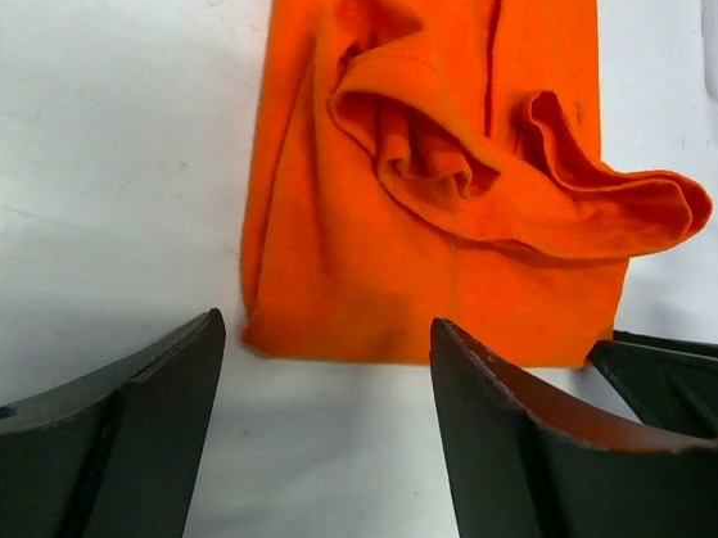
Q1. Where along the depth axis is pixel <622, 10>, counting from the camera?
A1. 35.3 centimetres

Q2. Estimate how far from the lens pixel <203, 424> is.
A2. 13.0 centimetres

Q3. Who's closer to the camera, pixel <147, 533> or pixel <249, 131>?
A3. Pixel <147, 533>

Q4. Report the depth value at pixel <260, 533>.
A4. 15.9 centimetres

Q5. Where along the depth axis is pixel <361, 82>, counting from the camera?
A5. 13.8 centimetres

